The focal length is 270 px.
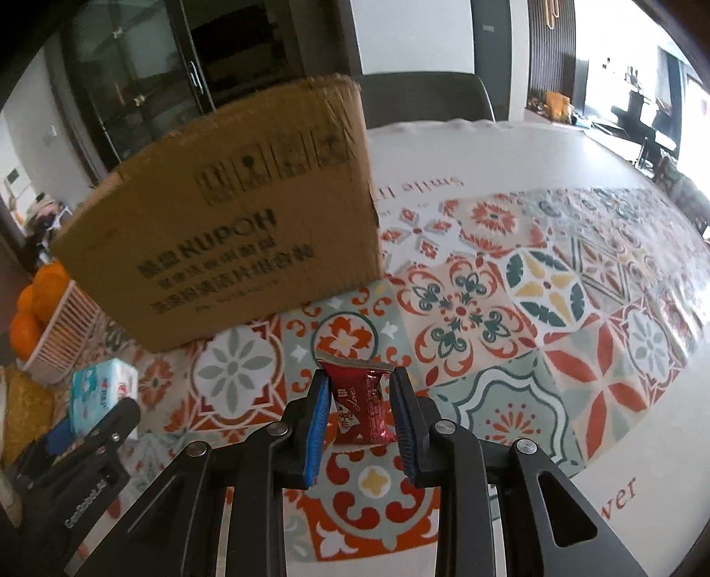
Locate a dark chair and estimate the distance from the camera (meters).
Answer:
(426, 100), 0.464 meters

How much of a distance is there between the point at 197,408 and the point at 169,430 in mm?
36

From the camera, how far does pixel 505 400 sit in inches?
6.05

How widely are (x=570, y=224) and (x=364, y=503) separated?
34.1 centimetres

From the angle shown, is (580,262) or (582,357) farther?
(580,262)

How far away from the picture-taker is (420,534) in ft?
0.373

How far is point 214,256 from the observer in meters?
0.153

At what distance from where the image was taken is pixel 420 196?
292 mm

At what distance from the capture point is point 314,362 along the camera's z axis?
0.191m

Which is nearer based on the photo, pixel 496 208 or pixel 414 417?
pixel 414 417

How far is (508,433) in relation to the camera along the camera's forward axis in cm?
14.1

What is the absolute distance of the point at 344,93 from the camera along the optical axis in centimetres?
10.3

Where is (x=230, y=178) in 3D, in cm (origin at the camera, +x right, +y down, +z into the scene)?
(-6.7, -6.6, 11.9)

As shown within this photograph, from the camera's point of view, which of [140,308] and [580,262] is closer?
[140,308]

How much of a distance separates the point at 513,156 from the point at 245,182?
16.49 inches

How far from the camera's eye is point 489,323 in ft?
0.617

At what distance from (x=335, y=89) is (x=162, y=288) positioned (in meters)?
0.166

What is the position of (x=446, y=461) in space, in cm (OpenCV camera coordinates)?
(2.5, 4.4, 6.5)

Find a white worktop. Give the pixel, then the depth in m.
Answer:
[555,147], 0.376 m
